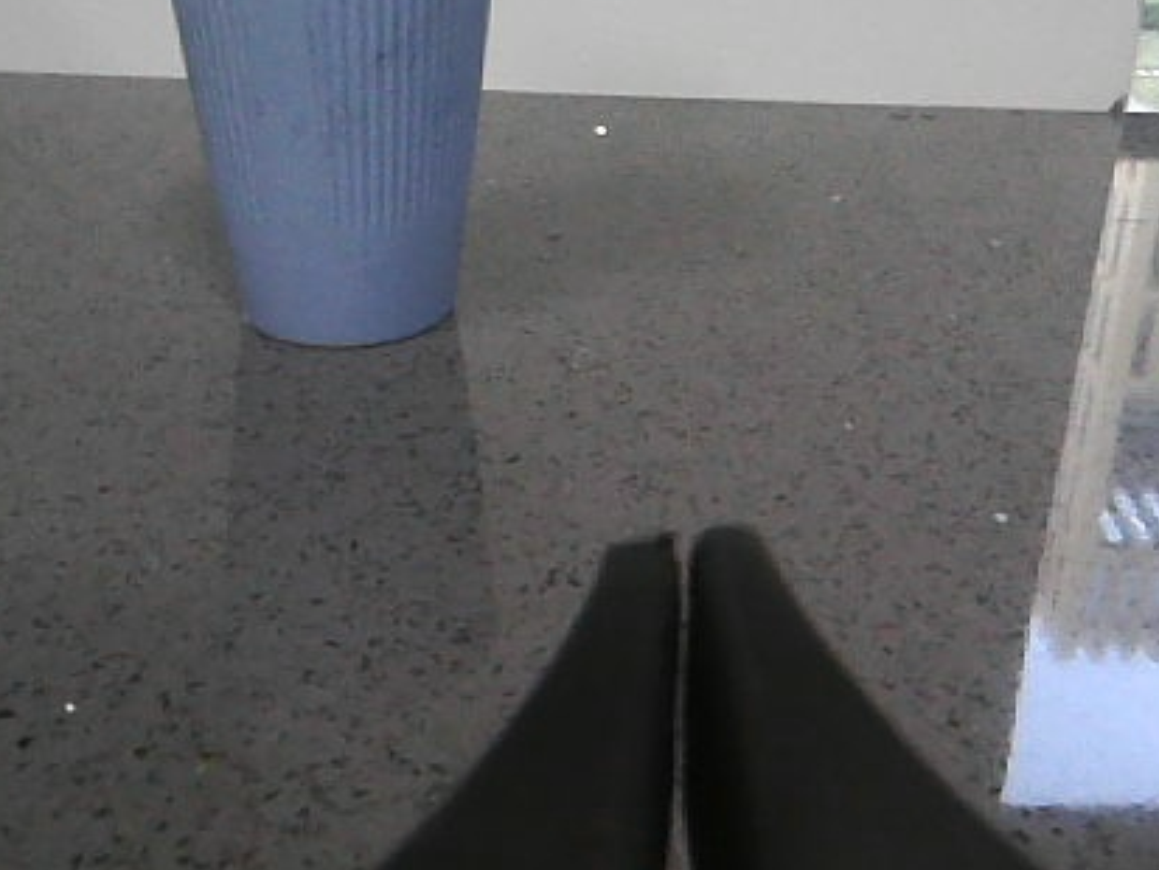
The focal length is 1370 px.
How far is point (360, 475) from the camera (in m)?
0.296
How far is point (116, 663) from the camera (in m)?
0.238
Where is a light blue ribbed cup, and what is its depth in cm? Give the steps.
Pixel: (332, 110)
Endpoints: (197, 113), (478, 113)
Size in the image = 478 − 197 = 281 px
Physical size ≈ 6.6 cm
Distance from the camera = focal length × physical size / size in the image = 1370 × 6.6 / 281 = 32.2 cm
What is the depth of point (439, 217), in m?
0.347
